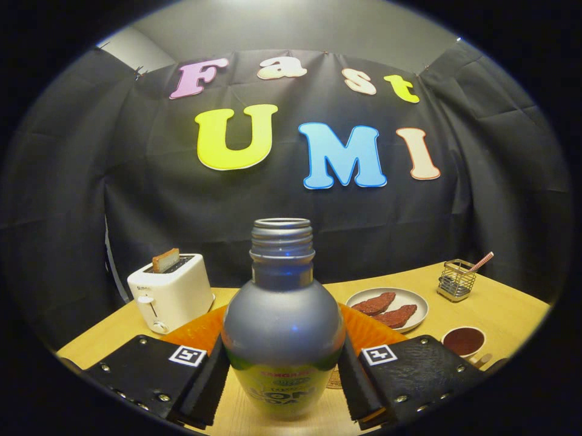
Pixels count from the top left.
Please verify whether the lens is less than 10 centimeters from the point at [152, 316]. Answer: no
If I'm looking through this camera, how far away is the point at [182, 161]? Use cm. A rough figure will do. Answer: 60 centimeters
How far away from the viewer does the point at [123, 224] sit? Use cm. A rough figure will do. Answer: 57 centimeters
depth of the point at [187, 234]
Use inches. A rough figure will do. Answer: 24 inches
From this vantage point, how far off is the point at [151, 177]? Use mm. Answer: 584 millimeters
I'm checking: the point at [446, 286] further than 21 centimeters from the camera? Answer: yes
